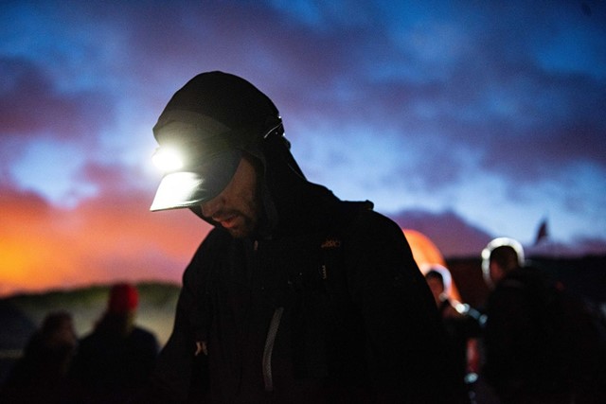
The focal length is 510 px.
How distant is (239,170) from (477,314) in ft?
14.4

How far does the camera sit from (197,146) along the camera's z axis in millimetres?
1916

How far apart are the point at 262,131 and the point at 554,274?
16534 mm

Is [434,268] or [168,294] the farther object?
[168,294]

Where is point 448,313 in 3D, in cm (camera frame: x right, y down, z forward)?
(152, 117, 530)

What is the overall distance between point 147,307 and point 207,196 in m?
20.3

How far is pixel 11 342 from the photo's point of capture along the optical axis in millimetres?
18953

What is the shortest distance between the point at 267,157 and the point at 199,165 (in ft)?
0.87

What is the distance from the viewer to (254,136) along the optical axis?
198 cm

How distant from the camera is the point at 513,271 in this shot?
171 inches

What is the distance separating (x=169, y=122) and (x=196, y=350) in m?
0.88

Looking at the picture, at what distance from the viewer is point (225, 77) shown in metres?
2.11

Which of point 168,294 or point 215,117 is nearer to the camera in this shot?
point 215,117

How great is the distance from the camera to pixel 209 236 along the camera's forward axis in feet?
7.00

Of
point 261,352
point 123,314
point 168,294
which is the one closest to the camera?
point 261,352

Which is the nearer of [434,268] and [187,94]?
[187,94]

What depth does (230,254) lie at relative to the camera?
204 centimetres

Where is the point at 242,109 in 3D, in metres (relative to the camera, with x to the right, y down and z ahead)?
(-0.24, -0.37, 2.02)

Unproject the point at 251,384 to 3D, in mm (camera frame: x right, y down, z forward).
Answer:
(-177, 627, 1734)

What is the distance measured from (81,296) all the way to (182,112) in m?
24.0

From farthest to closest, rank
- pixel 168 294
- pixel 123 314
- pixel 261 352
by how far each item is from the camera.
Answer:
pixel 168 294, pixel 123 314, pixel 261 352

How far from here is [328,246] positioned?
172 centimetres

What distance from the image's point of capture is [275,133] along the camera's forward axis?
2084 mm
